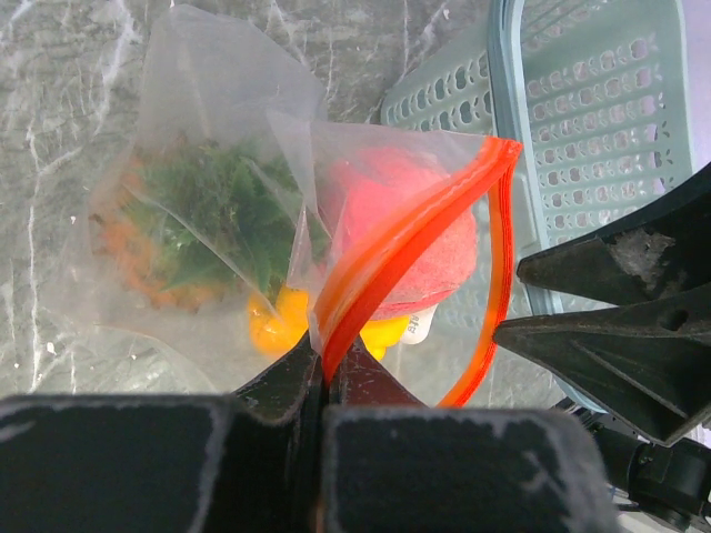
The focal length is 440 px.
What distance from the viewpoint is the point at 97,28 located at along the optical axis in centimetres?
28.3

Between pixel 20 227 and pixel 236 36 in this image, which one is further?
pixel 236 36

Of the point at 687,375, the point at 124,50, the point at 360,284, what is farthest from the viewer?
the point at 124,50

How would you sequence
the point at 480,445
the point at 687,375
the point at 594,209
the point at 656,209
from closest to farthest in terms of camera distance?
the point at 480,445, the point at 687,375, the point at 656,209, the point at 594,209

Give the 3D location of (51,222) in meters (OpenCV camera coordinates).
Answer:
(-0.193, -0.030, 0.274)

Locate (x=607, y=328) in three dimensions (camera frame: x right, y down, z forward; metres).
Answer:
(0.097, 0.023, 0.166)

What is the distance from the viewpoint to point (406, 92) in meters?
0.355

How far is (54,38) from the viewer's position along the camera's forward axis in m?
0.272

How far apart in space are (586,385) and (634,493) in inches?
14.75

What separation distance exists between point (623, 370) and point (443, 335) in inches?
10.23

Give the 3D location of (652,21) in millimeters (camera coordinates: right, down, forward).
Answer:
(233, -194, 337)

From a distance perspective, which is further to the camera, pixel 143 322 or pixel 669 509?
pixel 669 509

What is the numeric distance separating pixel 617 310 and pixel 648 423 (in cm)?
5.4

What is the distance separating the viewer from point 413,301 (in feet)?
0.591

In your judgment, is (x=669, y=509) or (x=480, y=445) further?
(x=669, y=509)

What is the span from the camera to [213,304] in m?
0.312

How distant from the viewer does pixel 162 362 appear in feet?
1.013

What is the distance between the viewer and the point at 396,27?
39.7 centimetres

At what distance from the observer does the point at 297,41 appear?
0.351 m

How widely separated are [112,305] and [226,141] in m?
0.141

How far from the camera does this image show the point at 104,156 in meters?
0.287

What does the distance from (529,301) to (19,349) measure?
0.318m

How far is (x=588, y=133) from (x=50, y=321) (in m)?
0.458
